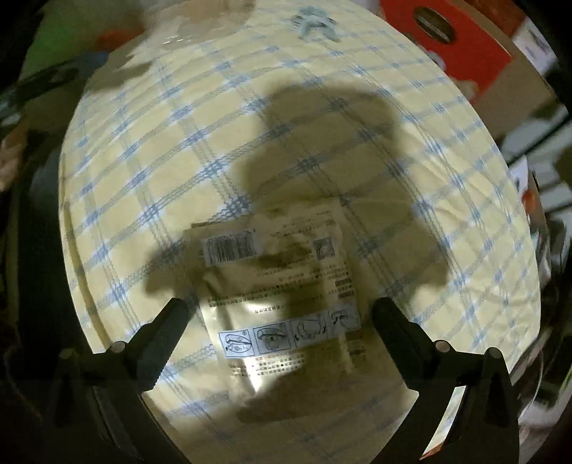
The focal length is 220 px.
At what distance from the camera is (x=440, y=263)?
4.13 inches

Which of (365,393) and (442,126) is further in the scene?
(442,126)

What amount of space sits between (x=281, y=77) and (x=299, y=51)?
4.2 cm

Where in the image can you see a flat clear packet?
(282, 296)

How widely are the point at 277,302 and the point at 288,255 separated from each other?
2.4cm

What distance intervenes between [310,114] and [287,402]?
0.549 ft

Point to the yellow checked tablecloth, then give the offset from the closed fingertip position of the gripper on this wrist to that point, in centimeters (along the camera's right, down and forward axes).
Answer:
(150, 171), offset (-8.1, -7.6, -1.5)

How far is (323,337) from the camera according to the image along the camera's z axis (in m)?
0.099

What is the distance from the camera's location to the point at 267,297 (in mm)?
103

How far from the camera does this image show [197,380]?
0.096 meters

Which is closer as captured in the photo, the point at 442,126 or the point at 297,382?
the point at 297,382

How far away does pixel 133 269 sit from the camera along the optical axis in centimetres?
10.5

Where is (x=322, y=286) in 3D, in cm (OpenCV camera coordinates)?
(2.0, 2.4, 10.3)

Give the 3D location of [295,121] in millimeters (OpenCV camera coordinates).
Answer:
(9, -69, 119)

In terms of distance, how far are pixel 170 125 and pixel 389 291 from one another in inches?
6.57

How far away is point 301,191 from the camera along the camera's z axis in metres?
0.112

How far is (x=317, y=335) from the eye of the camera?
100 millimetres

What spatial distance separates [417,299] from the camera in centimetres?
10.2
